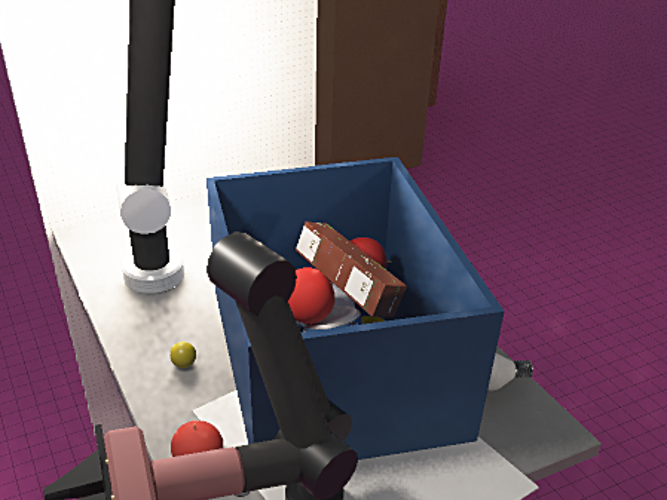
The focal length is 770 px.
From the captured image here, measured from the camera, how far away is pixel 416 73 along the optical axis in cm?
287.4

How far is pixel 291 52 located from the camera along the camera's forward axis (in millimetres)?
1515

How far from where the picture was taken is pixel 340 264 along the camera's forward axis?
1.05 metres

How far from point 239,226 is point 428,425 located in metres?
0.44

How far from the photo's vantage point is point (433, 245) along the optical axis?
1.08 meters

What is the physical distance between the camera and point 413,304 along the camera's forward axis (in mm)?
1194

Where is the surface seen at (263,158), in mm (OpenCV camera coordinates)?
(-144, -188, 1601)

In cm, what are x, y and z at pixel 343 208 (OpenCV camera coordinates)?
(1.6, -6.6, 124.4)

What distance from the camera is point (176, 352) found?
1.11m

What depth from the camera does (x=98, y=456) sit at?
633mm

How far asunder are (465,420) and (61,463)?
1180mm

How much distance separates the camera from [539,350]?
2194 millimetres

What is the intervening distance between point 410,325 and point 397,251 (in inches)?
14.63

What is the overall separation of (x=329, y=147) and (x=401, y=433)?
1.98 meters

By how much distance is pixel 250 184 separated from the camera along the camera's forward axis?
1178mm

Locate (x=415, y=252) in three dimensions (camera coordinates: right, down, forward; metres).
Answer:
(0.120, 0.005, 1.162)

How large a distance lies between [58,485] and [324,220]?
0.71 m
